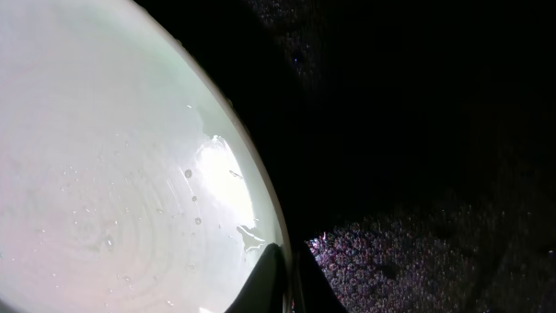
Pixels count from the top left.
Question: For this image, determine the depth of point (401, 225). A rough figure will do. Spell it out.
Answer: nine centimetres

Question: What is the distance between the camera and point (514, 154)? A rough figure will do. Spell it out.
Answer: eight centimetres

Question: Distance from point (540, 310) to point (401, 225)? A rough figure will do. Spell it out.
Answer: five centimetres

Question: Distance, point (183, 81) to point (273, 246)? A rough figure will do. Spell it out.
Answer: six centimetres

